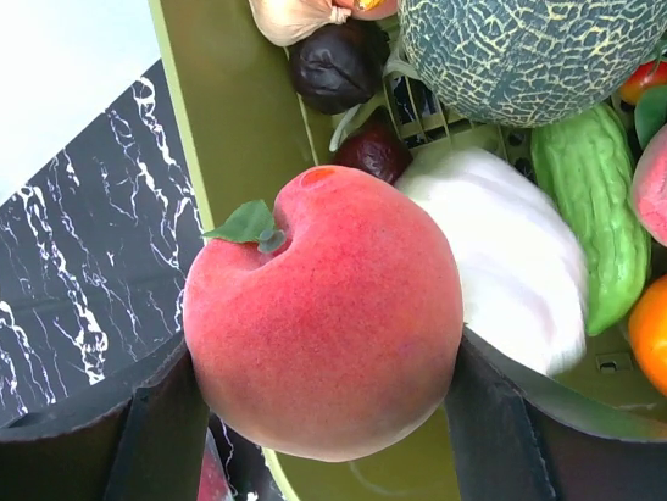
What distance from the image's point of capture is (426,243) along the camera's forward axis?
114mm

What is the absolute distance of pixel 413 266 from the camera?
109 millimetres

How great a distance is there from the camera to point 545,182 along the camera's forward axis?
0.264 metres

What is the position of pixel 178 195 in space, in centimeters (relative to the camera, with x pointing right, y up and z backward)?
(-14.7, 5.2, -45.4)

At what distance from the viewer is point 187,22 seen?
0.771ft

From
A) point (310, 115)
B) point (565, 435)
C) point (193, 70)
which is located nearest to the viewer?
point (565, 435)

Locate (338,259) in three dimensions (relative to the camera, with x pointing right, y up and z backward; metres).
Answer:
(0.001, -0.002, -0.104)

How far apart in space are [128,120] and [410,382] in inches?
17.75

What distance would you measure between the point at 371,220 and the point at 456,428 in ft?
0.190

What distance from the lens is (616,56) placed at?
16.4cm

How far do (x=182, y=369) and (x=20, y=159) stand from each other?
51.9 centimetres

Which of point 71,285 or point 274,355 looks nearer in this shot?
point 274,355

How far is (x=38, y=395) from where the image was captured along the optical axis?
0.593 m

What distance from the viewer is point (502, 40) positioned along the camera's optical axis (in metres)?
0.165

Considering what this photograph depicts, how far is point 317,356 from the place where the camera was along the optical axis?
0.100 meters

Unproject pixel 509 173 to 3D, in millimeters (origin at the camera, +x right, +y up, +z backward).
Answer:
(89, 39, -243)

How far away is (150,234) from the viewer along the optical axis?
475 mm

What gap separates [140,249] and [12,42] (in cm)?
20.5

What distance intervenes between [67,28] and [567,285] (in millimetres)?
388

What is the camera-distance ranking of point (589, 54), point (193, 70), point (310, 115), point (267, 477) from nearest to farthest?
point (589, 54)
point (193, 70)
point (310, 115)
point (267, 477)

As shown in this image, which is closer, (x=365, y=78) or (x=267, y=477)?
(x=365, y=78)

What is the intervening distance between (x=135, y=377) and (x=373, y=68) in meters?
0.248

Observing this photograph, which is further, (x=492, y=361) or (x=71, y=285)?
(x=71, y=285)
